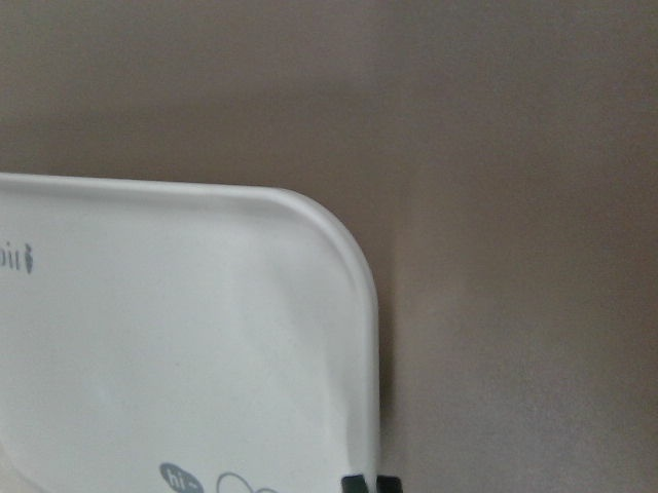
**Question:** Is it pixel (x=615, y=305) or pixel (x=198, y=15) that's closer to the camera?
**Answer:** Pixel (x=615, y=305).

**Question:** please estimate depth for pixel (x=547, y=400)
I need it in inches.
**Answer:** 9.0 inches.

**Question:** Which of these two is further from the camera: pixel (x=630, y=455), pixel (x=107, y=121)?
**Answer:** Pixel (x=107, y=121).

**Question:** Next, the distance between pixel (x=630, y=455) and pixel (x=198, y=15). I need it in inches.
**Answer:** 11.9 inches.

